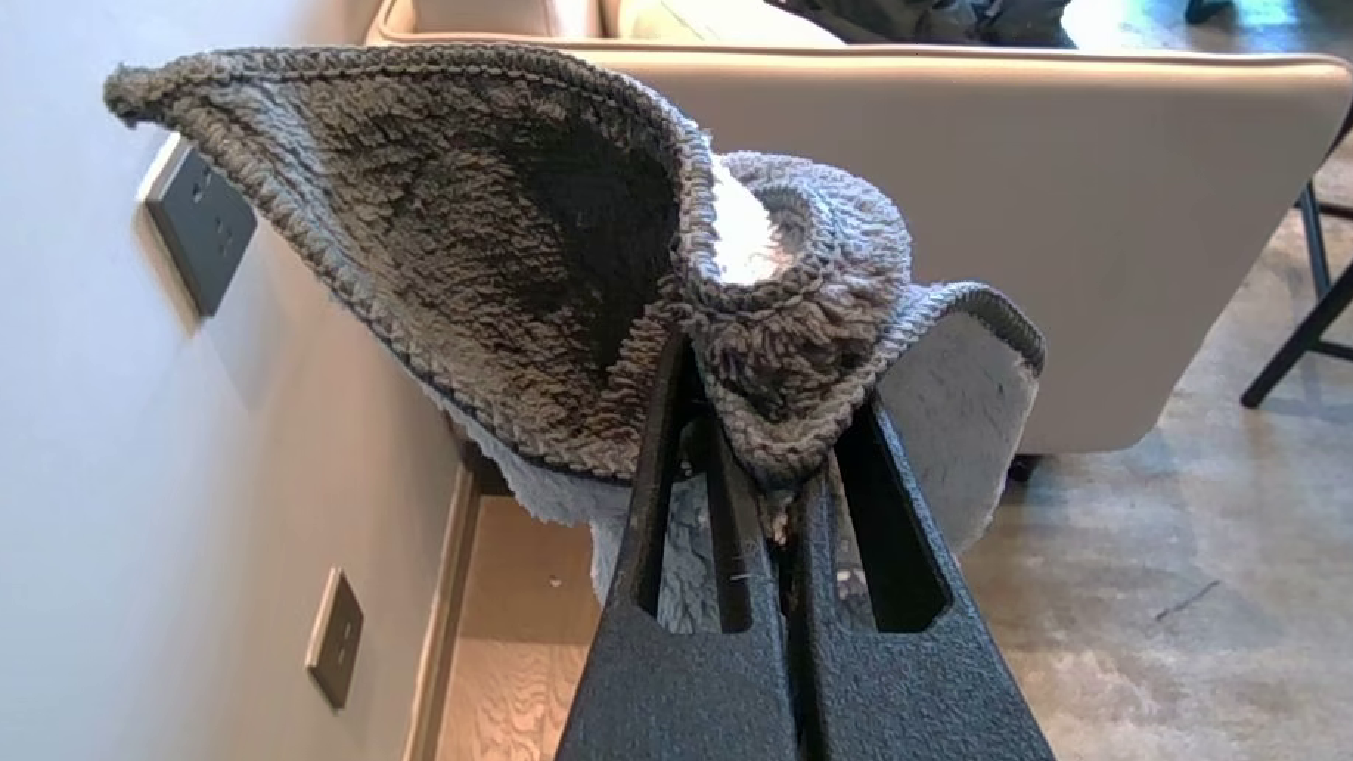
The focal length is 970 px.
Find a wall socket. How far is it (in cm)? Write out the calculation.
Position in the image: (196, 207)
Edge pixels: (166, 144), (232, 276)
Span in pixels = sqrt((232 - 166)^2 + (276 - 144)^2) = 148 px
Actual span: about 8.2 cm
Distance from the camera = focal length * actual span / span in pixels = 970 * 8.2 / 148 = 53.7 cm
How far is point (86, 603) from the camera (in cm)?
43.0
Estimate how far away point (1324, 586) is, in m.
1.222
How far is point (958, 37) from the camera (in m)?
1.123
